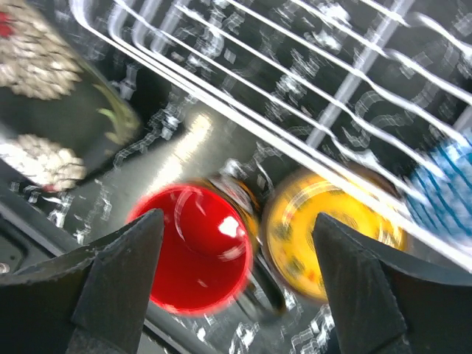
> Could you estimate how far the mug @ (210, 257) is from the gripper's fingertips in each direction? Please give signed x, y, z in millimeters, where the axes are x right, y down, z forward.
[-28, 62, 155]
